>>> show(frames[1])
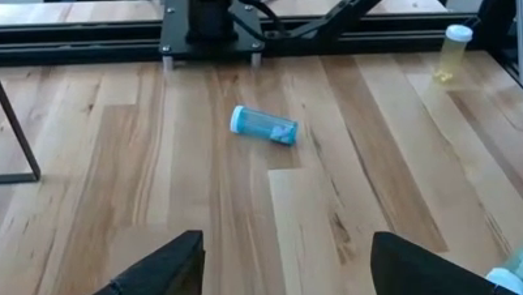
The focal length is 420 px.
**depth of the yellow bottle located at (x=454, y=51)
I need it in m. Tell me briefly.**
0.484 m or so.

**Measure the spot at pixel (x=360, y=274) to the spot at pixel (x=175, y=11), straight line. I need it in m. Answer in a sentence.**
I'd say 0.426 m.

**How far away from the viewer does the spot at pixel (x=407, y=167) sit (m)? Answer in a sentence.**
The spot at pixel (x=407, y=167) sits about 0.396 m away.

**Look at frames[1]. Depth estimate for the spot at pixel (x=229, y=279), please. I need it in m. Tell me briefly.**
0.302 m or so.

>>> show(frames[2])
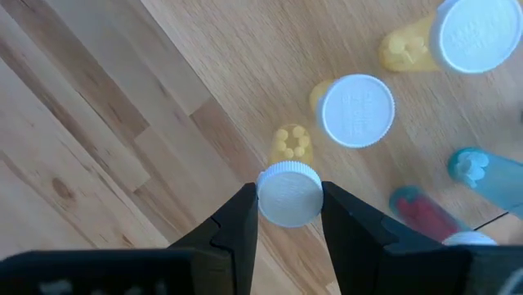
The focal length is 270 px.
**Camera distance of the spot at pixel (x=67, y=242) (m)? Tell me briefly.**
0.356 m.

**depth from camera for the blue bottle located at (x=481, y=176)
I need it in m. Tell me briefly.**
Maybe 0.140 m.

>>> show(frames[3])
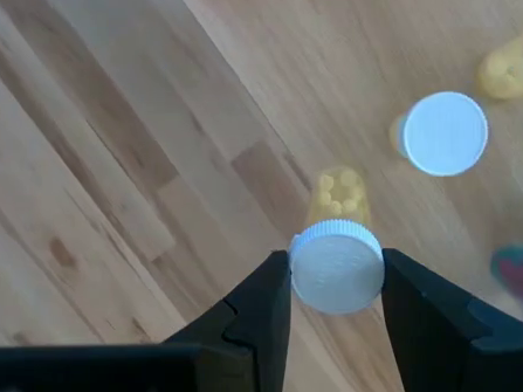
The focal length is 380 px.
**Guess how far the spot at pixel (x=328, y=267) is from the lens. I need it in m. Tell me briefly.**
0.098 m from the camera.

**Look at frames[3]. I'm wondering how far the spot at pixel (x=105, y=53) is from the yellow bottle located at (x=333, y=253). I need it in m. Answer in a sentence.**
It's about 0.329 m.

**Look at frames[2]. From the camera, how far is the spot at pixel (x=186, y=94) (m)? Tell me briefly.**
Estimated at 0.299 m.

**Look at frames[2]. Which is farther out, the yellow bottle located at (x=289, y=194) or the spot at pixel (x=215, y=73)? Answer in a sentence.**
The farther one is the spot at pixel (x=215, y=73).

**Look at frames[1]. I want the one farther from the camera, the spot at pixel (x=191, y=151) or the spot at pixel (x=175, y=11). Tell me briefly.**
the spot at pixel (x=175, y=11)

